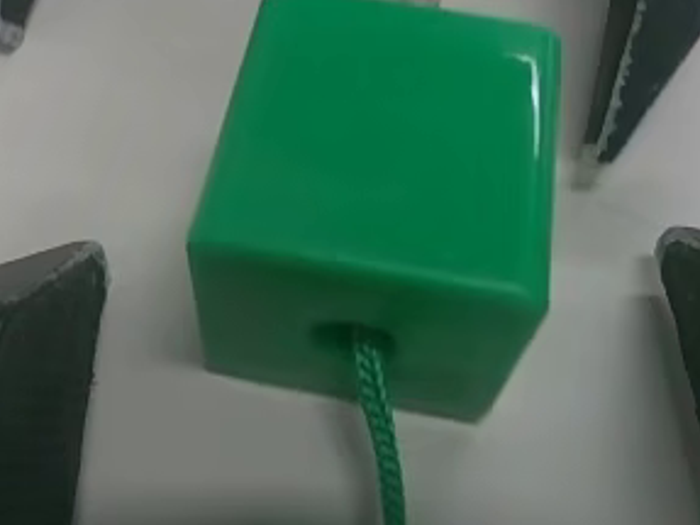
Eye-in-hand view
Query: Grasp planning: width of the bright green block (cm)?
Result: roughly 2.9cm
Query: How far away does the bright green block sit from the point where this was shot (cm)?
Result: Depth: 8.2cm.
